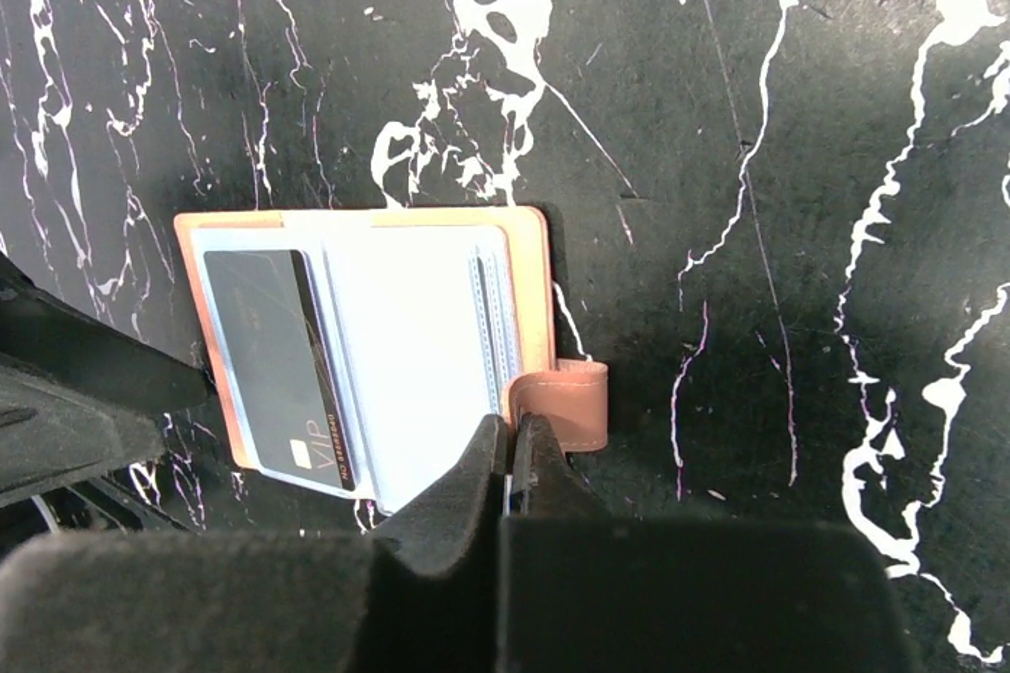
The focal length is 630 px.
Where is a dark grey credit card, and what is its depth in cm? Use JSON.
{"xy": [260, 282], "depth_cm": 20.7}
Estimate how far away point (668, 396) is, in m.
0.157
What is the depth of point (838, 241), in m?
0.126
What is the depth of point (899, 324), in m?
0.125
